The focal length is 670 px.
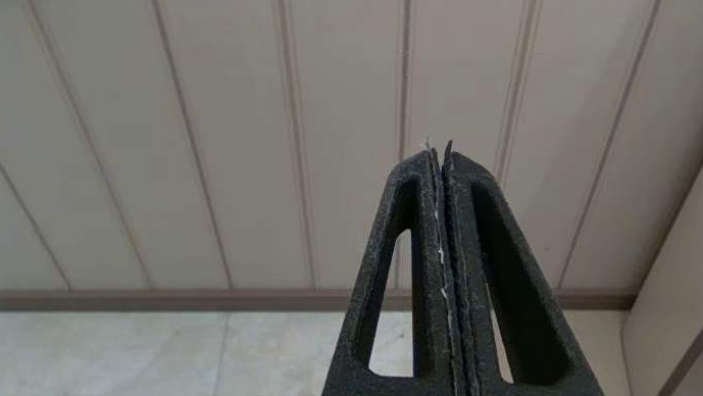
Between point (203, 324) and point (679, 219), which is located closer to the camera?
point (679, 219)

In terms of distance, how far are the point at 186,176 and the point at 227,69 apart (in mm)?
168

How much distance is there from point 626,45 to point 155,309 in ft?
2.368

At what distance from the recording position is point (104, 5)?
2.095ft

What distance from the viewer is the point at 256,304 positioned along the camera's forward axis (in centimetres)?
97.9

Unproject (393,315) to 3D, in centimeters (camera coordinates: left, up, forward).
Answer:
(-6.4, -17.8, 100.8)

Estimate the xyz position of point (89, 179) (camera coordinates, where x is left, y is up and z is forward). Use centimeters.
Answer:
(31.0, 2.2, 80.8)

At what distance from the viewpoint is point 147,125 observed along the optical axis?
2.451ft

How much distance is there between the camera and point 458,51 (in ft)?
2.187

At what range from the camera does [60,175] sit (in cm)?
80.5

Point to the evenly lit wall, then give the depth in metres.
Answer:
(298,27), 0.653 metres

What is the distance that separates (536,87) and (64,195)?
1.871 ft

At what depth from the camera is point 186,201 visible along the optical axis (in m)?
0.837

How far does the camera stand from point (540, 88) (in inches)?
27.35

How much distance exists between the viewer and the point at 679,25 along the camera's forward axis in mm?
633

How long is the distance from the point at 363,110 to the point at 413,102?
0.180 ft

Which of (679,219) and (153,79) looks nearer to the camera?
(153,79)

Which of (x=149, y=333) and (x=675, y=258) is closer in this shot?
(x=675, y=258)
